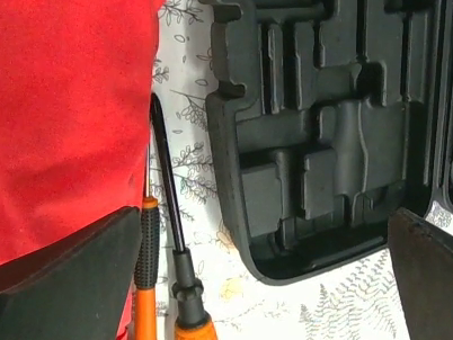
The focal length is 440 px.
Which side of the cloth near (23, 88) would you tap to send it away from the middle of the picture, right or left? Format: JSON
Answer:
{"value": "right"}
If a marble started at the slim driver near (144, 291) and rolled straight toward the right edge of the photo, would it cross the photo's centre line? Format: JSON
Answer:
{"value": "yes"}
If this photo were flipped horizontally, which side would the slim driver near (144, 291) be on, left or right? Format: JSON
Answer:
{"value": "right"}
